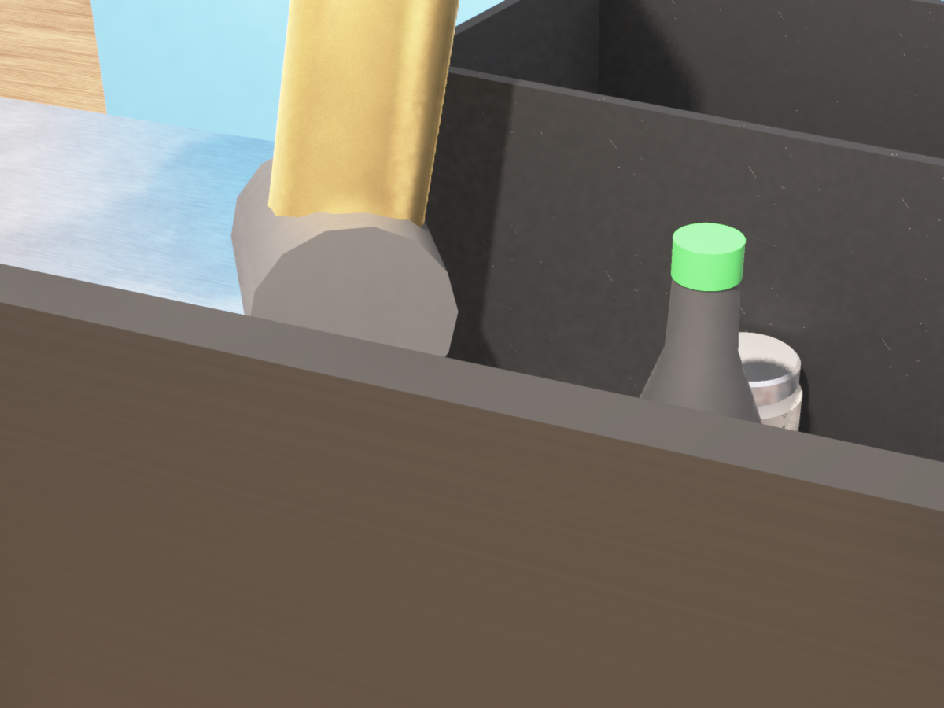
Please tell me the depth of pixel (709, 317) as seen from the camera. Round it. Roughly 25 inches.
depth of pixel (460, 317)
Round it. Roughly 36 inches.
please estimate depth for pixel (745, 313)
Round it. Roughly 32 inches.
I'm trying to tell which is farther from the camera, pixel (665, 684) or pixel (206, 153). Pixel (206, 153).
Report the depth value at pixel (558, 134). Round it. Roughly 33 inches.
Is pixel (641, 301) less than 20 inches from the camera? Nope.
